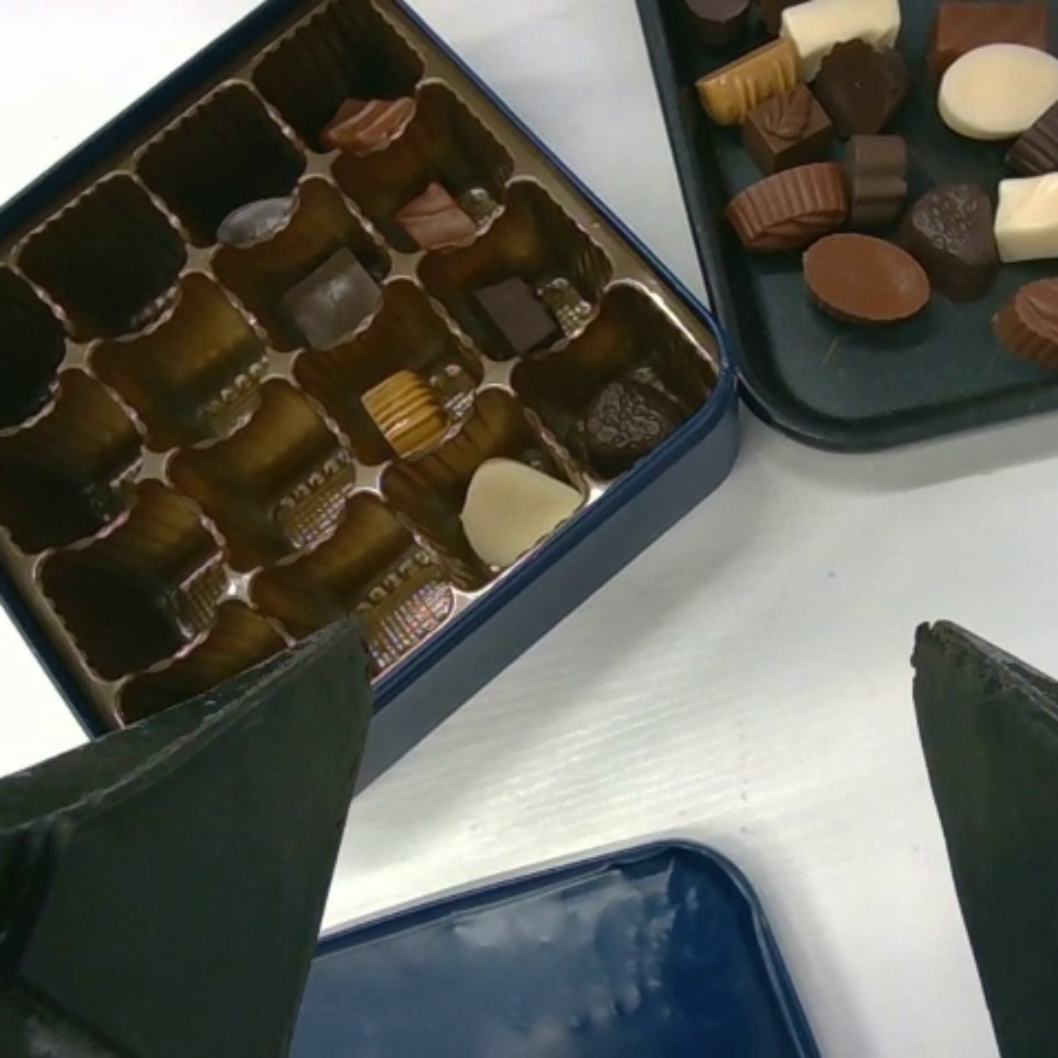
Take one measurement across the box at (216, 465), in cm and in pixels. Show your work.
True size ≈ 18.6 cm
Opposite edges: (22, 629), (567, 172)
Size in pixels = √((567 − 22)² + (629 − 172)²) = 711 px
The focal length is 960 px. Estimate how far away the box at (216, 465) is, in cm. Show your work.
Distance from the camera = focal length × true size / size in pixels = 960 × 18.6 / 711 = 25.1 cm
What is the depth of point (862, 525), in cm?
28.0
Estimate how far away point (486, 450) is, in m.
0.265
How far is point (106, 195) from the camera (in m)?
0.276
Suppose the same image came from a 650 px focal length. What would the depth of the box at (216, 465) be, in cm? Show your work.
Distance from the camera = focal length × true size / size in pixels = 650 × 18.6 / 711 = 17.0 cm
